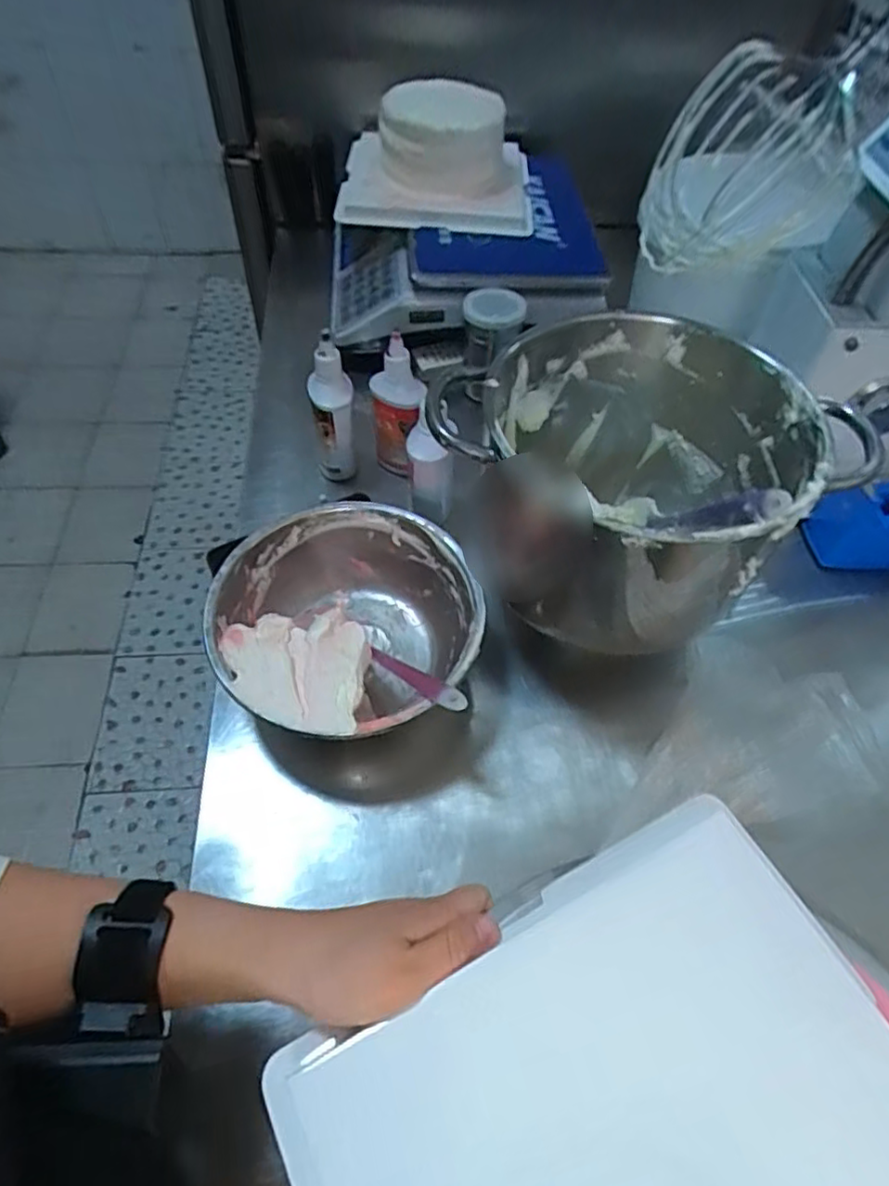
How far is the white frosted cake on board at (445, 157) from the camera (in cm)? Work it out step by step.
Edge pixels: (334, 209), (531, 209)
Actual size ≈ 23.9 cm
Size in the image = 531 - 334 = 197 px
Focal length ≈ 660 px
Distance from the camera = focal length × actual size / size in the image = 660 × 23.9 / 197 = 80.1 cm
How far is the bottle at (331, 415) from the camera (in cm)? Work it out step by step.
Edge pixels: (323, 330), (351, 480)
Actual size ≈ 15.0 cm
Size in the image = √((351 - 323)² + (480 - 330)²) = 153 px
Distance from the camera = focal length × actual size / size in the image = 660 × 15.0 / 153 = 64.7 cm
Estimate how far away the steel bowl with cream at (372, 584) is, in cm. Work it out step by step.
Edge pixels: (203, 614), (486, 614)
Actual size ≈ 23.3 cm
Size in the image = 486 - 203 = 283 px
Distance from the camera = focal length × actual size / size in the image = 660 × 23.3 / 283 = 54.3 cm
